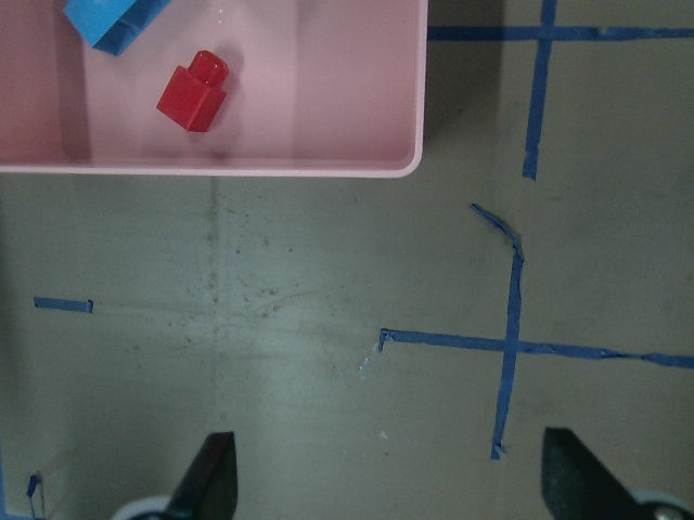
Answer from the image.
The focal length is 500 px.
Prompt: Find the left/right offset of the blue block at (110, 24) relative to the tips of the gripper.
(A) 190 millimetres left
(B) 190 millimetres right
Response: (A) 190 millimetres left

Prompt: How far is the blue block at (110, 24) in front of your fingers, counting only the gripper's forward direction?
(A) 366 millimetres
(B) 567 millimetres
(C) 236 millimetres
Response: (C) 236 millimetres

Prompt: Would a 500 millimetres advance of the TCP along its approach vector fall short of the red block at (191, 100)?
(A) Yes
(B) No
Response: (B) No

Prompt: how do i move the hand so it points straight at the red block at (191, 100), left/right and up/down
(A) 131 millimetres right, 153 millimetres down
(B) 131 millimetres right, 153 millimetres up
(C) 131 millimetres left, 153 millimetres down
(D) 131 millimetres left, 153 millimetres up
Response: (D) 131 millimetres left, 153 millimetres up

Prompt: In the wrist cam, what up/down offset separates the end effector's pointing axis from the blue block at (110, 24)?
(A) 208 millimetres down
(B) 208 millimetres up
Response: (B) 208 millimetres up

